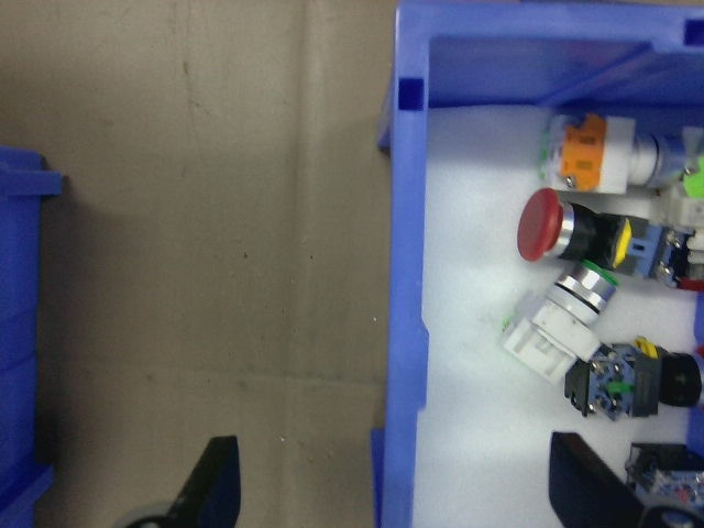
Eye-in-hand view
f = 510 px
Let me know whether the switch bin at [403, 329] is farther from the camera than 7.8 cm.
Answer:
Yes
How far off is the red button at [545, 224] from whoever took this picture? In centimeters, please. Number only.
Answer:
26.6
Now determine: the point at [94, 371] or the point at [8, 246], which is farther from the camera?
Answer:
point at [94, 371]
Guess how far the point at [75, 298] is from the lens. In centimeters, please. Number only.
Answer:
31.6
Between the switch bin at [403, 329] and the red button at [545, 224], how far is it? In centimeters, please. Number only.
Answer:
12.4
Camera-to-point at [338, 265] range? In centimeters, please. Number only.
Answer:
31.2
